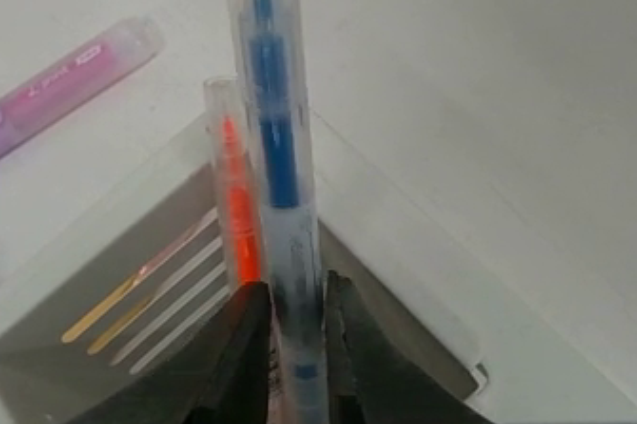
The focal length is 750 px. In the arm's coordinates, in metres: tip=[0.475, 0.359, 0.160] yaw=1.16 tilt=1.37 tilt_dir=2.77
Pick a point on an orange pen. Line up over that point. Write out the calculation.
Orange pen: at (234, 198)
Where the gripper would land: (298, 296)
Gap right in the image ≈ -0.014 m
Gap up in the image ≈ 0.023 m
Image right, in the arm's axes = (cos(yaw), sin(yaw)) = (cos(1.16), sin(1.16)) = (0.399, 0.917)
Image up, in the arm's axes = (-sin(yaw), cos(yaw)) = (-0.917, 0.399)
Move = gap right × image right + gap up × image up = -0.014 × (0.399, 0.917) + 0.023 × (-0.917, 0.399) = (-0.027, -0.004) m
Target = tip + move = (0.475, 0.359) + (-0.027, -0.004) = (0.448, 0.355) m
Distance to move = √((-0.027)² + (-0.004)²) = 0.027 m
Already lined up (within 0.02 m)? 0.027 ≥ 0.02, so no
